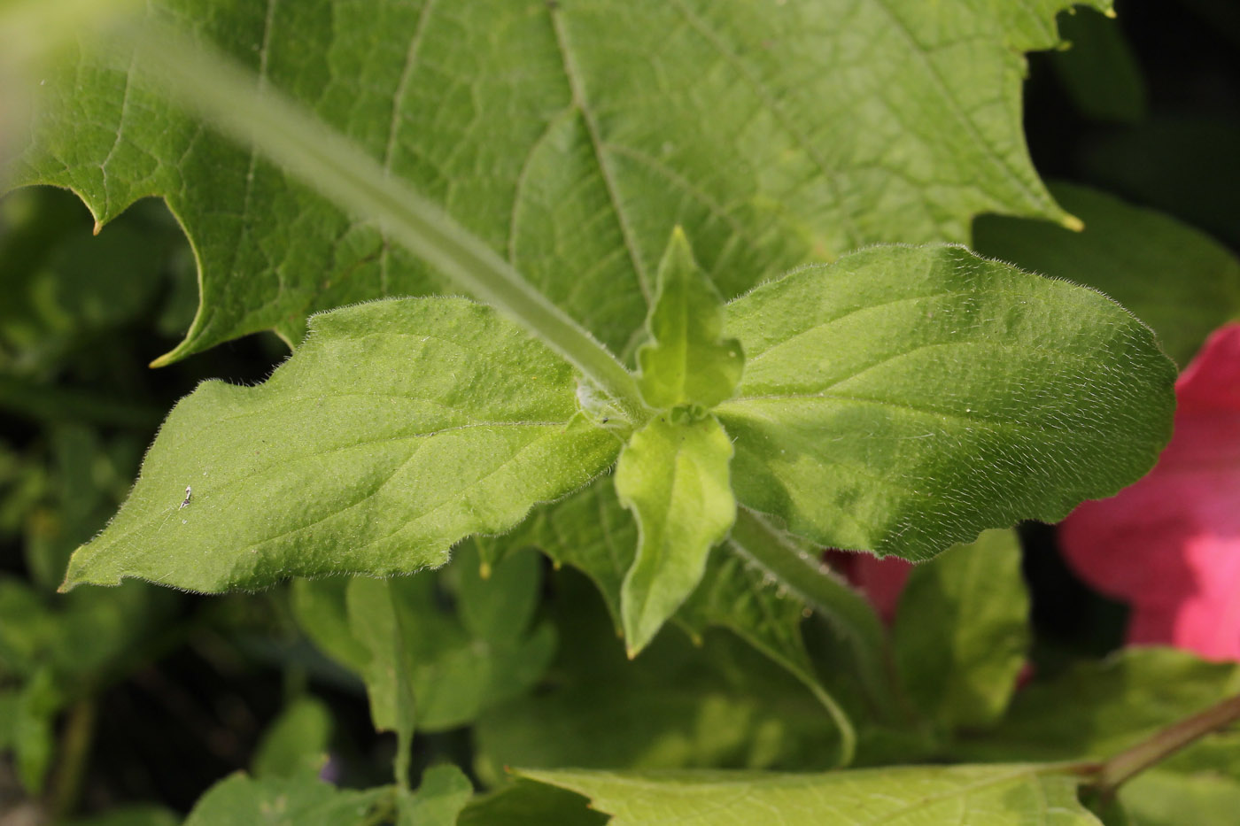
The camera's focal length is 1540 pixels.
[request] Estimate the distance that separates the pair of opposite leaves at (719, 427) and the small leaf at (355, 455).
(1) 7 centimeters (2) 25 centimeters (3) 13 centimeters (4) 4 centimeters
[reply] 4
[request] Is the gap between the camera and the spot at (507, 179) smaller than 9 centimeters?
(1) No (2) Yes
[reply] 1
[request] Is the green leaf at (831, 795) nearer to the camera than the spot at (1016, 238), or the other way round?
(1) the green leaf at (831, 795) (2) the spot at (1016, 238)
[reply] 1
[request] Checking: how far is the pair of opposite leaves at (719, 427) from my camera right now?
(1) 9 centimeters (2) 46 centimeters (3) 26 centimeters (4) 15 centimeters
[reply] 4
[request] Straight-line distance, the green leaf at (831, 795) to the spot at (306, 525)?
(1) 7 centimeters (2) 2 centimeters (3) 1 centimeter (4) 3 centimeters
[reply] 1
[request] If I'm looking through this camera, how far away is the small leaf at (355, 455)?
(1) 9 centimeters (2) 15 centimeters
[reply] 2
[request] What's the depth to the spot at (306, 525)?
(1) 9 centimeters (2) 15 centimeters (3) 25 centimeters (4) 42 centimeters
[reply] 2
[request] depth from camera for the spot at (666, 330)
(1) 30 centimeters (2) 15 centimeters (3) 7 centimeters
[reply] 2
